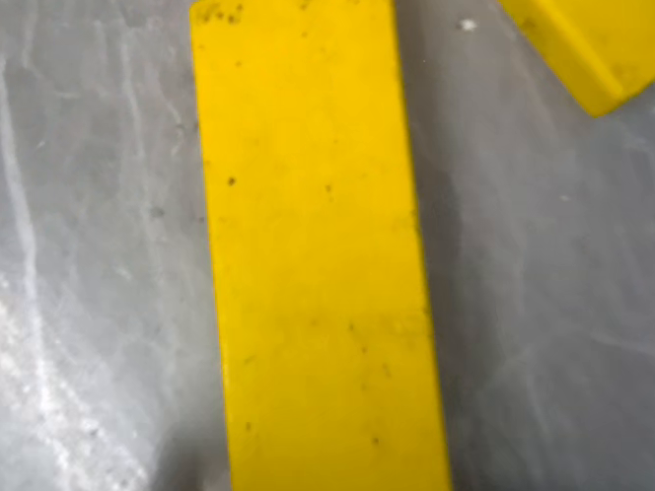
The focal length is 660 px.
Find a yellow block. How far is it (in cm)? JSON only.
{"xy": [335, 413], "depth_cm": 8.9}
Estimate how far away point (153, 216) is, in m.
0.111
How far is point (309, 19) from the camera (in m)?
0.095
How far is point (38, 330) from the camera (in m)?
0.113
